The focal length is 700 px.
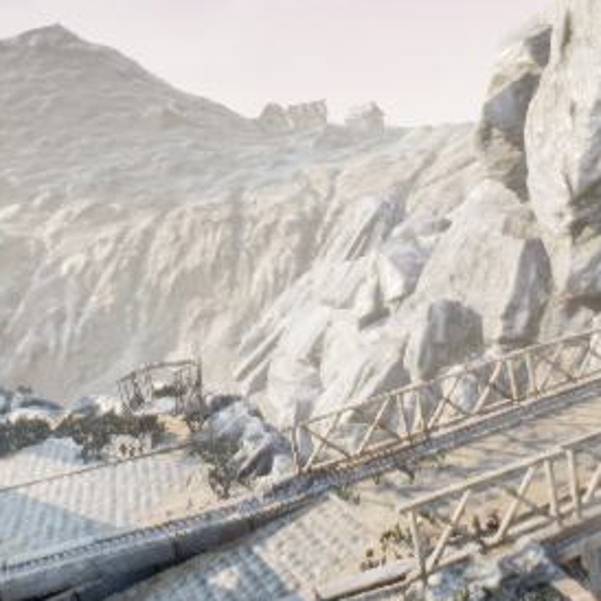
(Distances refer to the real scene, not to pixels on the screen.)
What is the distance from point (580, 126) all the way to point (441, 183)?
113 ft

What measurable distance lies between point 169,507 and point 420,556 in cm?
602

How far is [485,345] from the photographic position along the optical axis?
34633mm

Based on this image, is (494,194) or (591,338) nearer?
(591,338)

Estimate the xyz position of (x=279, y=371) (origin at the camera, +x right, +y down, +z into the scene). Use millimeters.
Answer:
(-1521, 4373, 47960)

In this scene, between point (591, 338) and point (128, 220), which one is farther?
point (128, 220)

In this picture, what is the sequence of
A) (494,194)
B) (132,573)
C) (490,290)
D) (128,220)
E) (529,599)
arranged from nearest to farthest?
(529,599)
(132,573)
(490,290)
(494,194)
(128,220)

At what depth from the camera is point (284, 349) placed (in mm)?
49018

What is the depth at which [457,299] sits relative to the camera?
37.7 metres

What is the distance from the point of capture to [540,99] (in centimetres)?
3379

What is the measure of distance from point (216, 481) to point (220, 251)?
50.4m

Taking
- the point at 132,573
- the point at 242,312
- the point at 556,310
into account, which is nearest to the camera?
the point at 132,573

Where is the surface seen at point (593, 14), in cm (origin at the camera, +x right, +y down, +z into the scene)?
(1217, -1202, 2850)

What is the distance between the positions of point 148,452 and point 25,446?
4321mm

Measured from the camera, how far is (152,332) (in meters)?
57.6

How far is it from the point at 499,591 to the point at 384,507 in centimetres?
322

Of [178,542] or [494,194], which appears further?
[494,194]

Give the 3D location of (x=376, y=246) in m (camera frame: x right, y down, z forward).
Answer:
(5.01, -3.92, 47.97)

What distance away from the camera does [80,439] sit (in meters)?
19.3

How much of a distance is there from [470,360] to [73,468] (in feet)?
70.8

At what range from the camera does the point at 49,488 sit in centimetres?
1689

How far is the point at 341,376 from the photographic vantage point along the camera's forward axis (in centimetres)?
4030

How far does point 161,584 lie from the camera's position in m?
13.4
